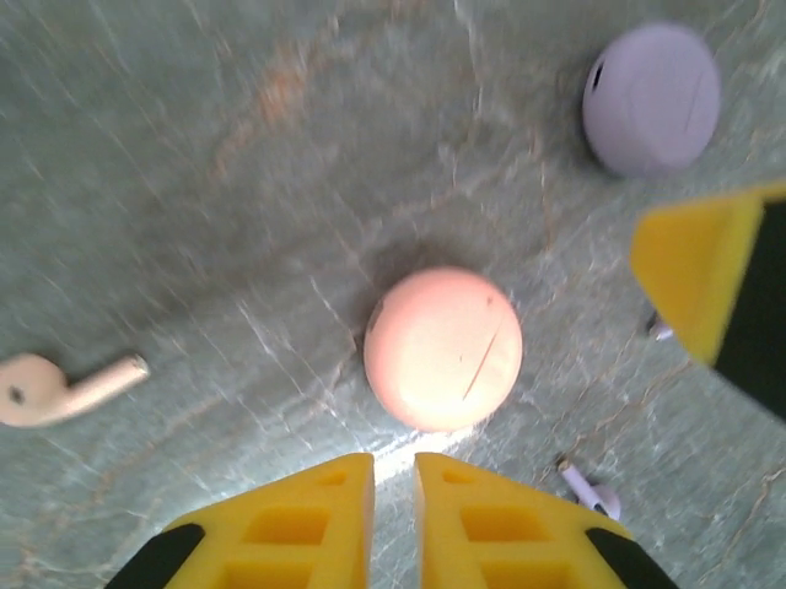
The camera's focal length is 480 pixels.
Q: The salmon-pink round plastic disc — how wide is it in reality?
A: 4.8 cm
